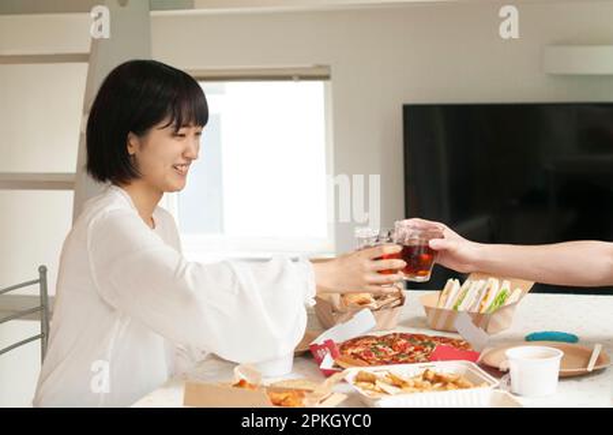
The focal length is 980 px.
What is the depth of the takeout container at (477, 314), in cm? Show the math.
Edges: (422, 297), (518, 302)
Physical size ≈ 24.1 cm
Apparent size = √((518 − 422)² + (302 − 297)²) = 96 px
Depth = focal length × physical size ÷ apparent size = 980 × 24.1 ÷ 96 = 246.0 cm
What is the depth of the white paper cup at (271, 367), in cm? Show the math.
Edges: (254, 368), (293, 356)
Physical size ≈ 8.8 cm
Apparent size = √((293 − 254)² + (368 − 356)²) = 41 px
Depth = focal length × physical size ÷ apparent size = 980 × 8.8 ÷ 41 = 210.3 cm
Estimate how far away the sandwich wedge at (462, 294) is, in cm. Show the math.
Edges: (471, 280), (456, 310)
Physical size ≈ 8.8 cm
Apparent size = √((471 − 456)² + (310 − 280)²) = 34 px
Depth = focal length × physical size ÷ apparent size = 980 × 8.8 ÷ 34 = 253.6 cm
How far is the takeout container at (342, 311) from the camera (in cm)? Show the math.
Edges: (313, 312), (404, 304)
Physical size ≈ 22.7 cm
Apparent size = √((404 − 313)² + (312 − 304)²) = 91 px
Depth = focal length × physical size ÷ apparent size = 980 × 22.7 ÷ 91 = 244.5 cm
